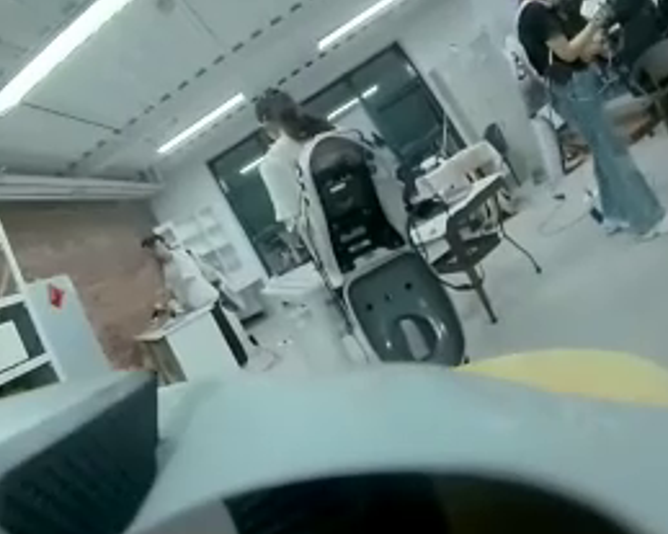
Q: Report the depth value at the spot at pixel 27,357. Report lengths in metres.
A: 1.87 m.
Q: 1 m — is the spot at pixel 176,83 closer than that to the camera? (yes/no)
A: No.
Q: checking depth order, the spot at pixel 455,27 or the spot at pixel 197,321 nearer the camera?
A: The spot at pixel 197,321.
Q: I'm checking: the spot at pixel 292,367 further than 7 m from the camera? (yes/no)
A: No.
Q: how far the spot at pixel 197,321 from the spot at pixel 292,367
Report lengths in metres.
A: 0.88 m.
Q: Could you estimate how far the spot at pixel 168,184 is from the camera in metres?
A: 4.41 m.
